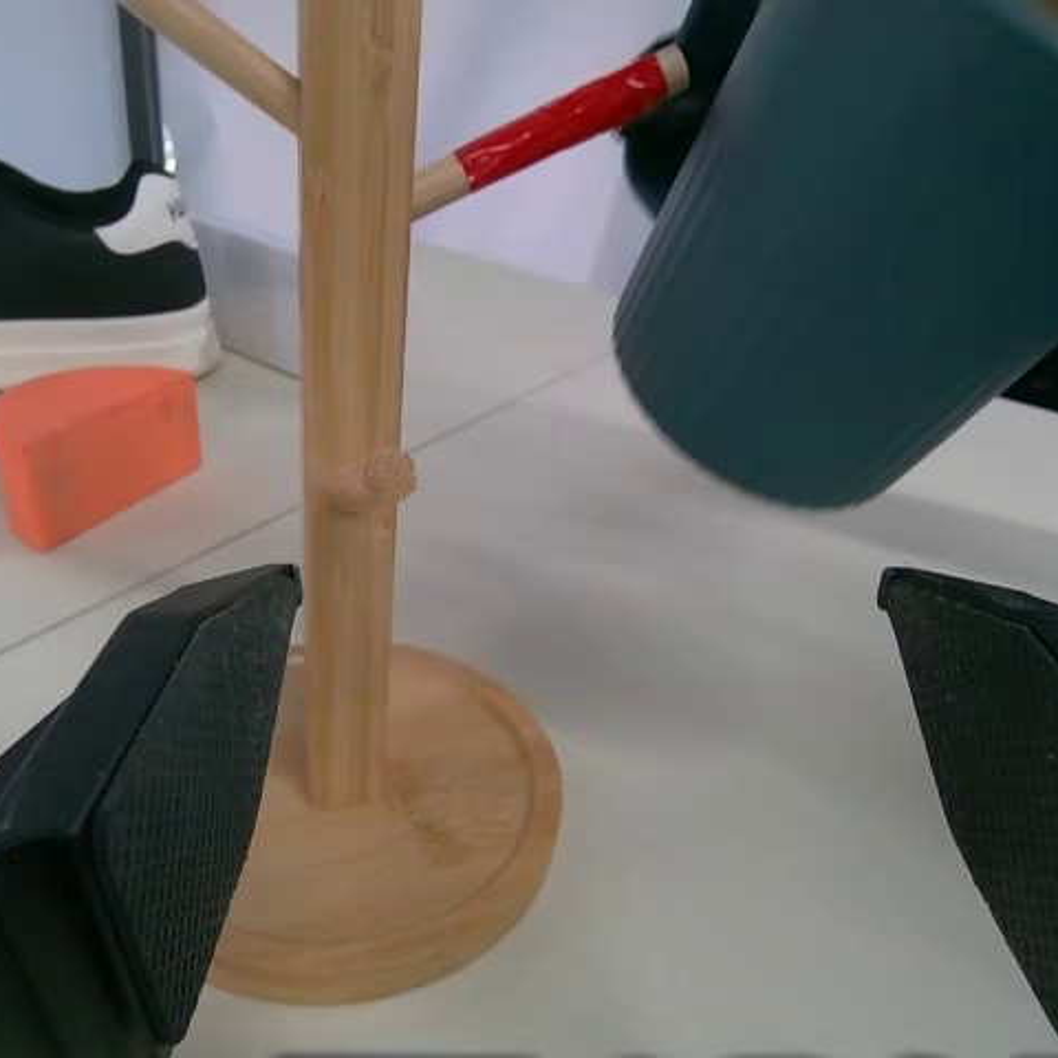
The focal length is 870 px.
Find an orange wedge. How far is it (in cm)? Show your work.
Location: (91, 452)
Edge pixels: (83, 371), (115, 515)
Size in pixels = sqrt((115 - 83)^2 + (515 - 371)^2) = 148 px
Actual size: about 6.5 cm
Distance = focal length * actual size / size in pixels = 870 * 6.5 / 148 = 38.2 cm
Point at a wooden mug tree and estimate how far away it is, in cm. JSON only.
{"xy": [358, 444], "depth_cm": 18.2}
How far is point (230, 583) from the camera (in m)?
0.09
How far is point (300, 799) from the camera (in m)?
0.24
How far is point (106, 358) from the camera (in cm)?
46.7
